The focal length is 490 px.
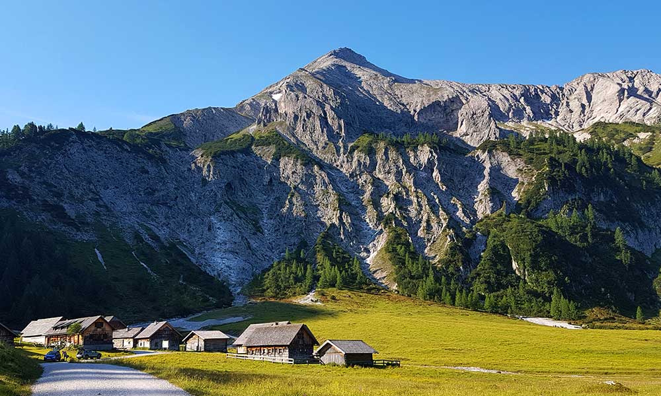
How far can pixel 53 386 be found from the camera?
37938mm

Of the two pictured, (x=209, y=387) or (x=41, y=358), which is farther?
(x=41, y=358)

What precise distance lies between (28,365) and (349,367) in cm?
4018

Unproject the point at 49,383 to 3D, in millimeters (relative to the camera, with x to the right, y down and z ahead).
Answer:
(-22838, 15109, 39688)

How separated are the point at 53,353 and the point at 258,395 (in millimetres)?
51242

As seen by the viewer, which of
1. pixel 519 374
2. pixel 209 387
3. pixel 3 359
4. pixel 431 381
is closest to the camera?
pixel 209 387

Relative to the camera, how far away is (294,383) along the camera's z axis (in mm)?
44062

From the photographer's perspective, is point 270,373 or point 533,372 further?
point 533,372

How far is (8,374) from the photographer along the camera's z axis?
132 ft

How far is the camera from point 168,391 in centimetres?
3575

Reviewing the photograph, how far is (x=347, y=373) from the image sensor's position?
6153 cm

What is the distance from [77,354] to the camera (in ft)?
259

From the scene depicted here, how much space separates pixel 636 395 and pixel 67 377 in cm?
5236

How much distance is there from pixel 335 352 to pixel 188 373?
3250cm

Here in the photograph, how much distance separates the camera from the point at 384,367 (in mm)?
71562

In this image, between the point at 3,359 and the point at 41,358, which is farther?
the point at 41,358

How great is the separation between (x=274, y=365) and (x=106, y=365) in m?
23.8

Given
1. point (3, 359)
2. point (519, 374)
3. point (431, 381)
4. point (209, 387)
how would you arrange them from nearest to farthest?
point (209, 387), point (3, 359), point (431, 381), point (519, 374)

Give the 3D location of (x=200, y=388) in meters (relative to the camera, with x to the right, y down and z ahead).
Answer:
(-9.87, 14.50, 37.16)

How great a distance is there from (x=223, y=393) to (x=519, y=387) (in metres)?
31.1

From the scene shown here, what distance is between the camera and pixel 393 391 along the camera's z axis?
4128 cm

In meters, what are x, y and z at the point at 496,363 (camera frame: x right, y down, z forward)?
(26.21, 26.21, 77.38)

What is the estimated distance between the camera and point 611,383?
52312mm
